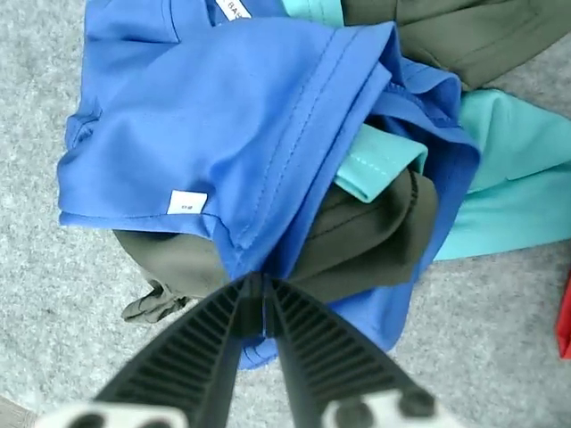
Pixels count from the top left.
### Measure how far pixel (33, 39) and pixel (109, 292) are from each other. Answer in mm.
They're about 155 millimetres apart.

### Let me check the distance from pixel (133, 89) to pixel (189, 25). Answer in mm.
~53 millimetres

### distance from camera to pixel (189, 25) in mm?
Estimated at 187 millimetres.

### Out of pixel (401, 15) and pixel (293, 267), which is closer in?
That's pixel (293, 267).

### Which sits closer to the camera, pixel (133, 89) or pixel (33, 39), in this frame?
pixel (133, 89)

### Report the point-to-point distance between pixel (293, 267) and pixel (519, 201). Answer in mm.
I'd say 148 millimetres.

